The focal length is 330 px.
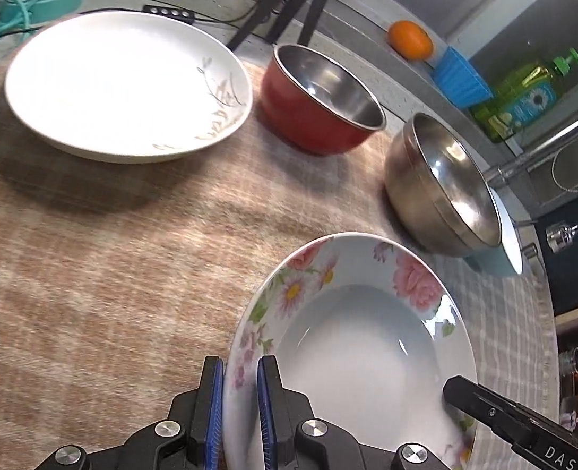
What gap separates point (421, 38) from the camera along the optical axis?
409mm

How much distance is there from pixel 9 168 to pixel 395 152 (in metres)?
0.295

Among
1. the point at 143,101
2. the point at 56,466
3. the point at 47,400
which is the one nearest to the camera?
the point at 56,466

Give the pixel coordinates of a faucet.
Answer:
(562,136)

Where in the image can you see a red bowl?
(321, 101)

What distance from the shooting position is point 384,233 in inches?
10.84

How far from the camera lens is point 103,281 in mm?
151

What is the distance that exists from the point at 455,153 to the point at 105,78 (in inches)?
13.65

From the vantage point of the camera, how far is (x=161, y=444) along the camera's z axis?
0.205ft

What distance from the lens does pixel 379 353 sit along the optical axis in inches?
7.03

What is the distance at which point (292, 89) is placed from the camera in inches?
8.66

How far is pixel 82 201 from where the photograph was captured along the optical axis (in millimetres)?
163

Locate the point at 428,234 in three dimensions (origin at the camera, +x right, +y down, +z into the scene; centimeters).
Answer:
(12.1, -0.4, 26.4)

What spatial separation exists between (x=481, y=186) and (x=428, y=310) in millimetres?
209

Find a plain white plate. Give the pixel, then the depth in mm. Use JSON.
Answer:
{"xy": [127, 85], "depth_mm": 215}

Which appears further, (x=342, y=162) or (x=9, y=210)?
(x=342, y=162)

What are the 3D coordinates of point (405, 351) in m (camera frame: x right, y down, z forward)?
(0.075, 0.070, 0.188)

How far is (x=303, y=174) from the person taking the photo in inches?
10.32

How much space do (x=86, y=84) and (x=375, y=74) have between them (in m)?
0.406

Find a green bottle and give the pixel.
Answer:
[522, 86]
